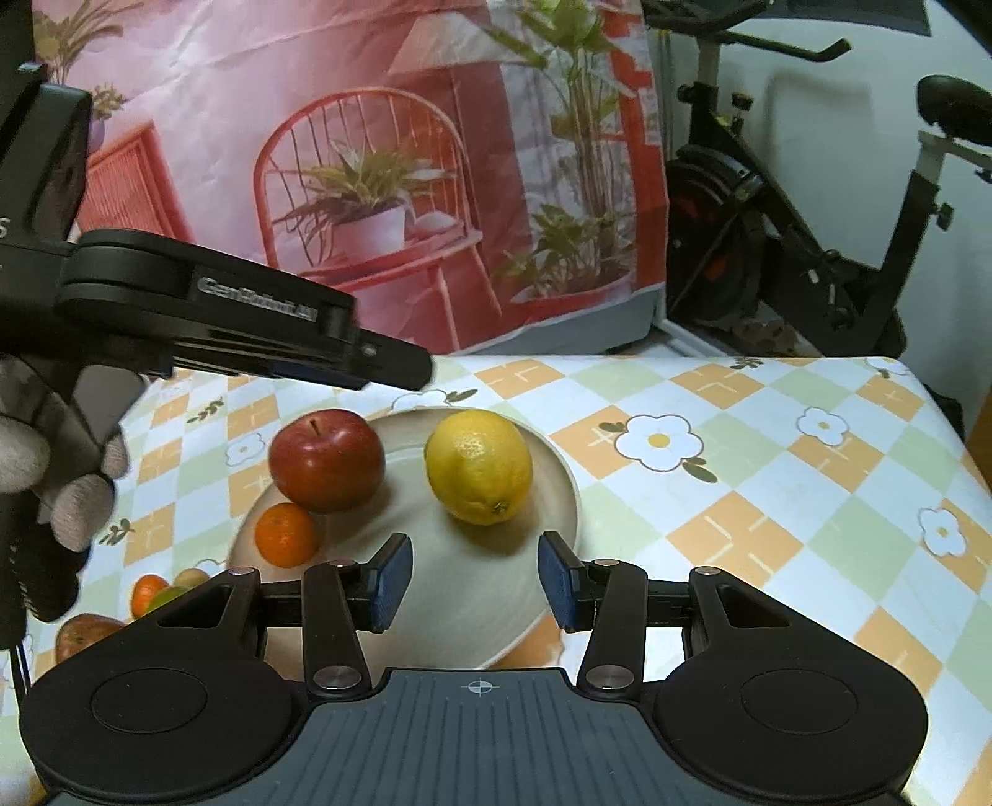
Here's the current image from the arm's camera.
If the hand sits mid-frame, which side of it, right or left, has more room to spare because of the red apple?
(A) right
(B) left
(A)

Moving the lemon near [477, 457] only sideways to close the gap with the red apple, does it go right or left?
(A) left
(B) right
(A)

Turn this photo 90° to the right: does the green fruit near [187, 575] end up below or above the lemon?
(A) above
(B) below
(A)

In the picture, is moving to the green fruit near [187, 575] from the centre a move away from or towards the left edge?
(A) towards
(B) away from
(A)

